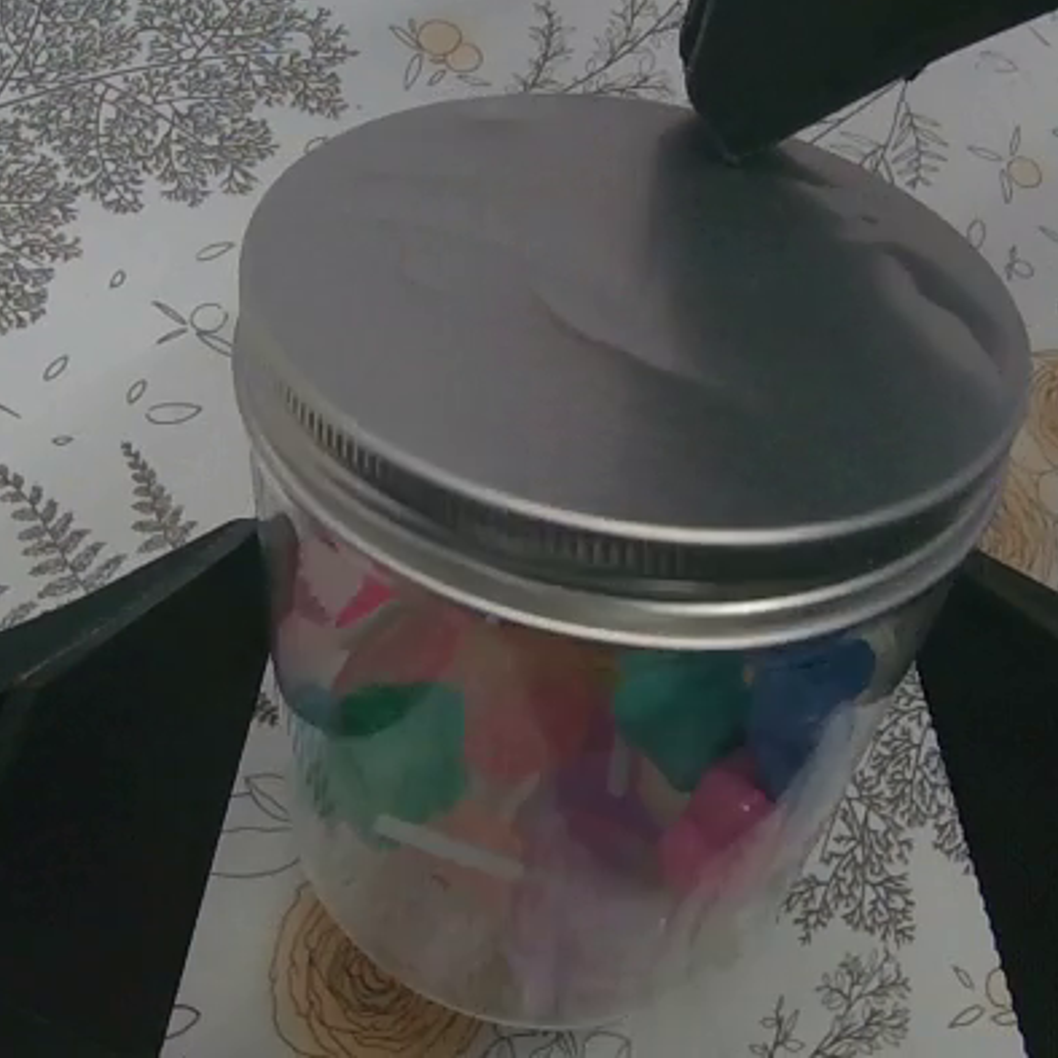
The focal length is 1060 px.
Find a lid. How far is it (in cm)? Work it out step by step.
Pixel: (600, 358)
Opposite edges: (240, 323), (1024, 384)
Size in the image = √((1024 − 240)² + (384 − 323)²) = 786 px
Physical size ≈ 7.5 cm
Distance = focal length × physical size / size in the image = 1060 × 7.5 / 786 = 10.1 cm
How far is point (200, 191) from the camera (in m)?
0.218
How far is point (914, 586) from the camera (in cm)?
9.6
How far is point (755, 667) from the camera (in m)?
0.092
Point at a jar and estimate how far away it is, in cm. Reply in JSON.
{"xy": [629, 425], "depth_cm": 9.1}
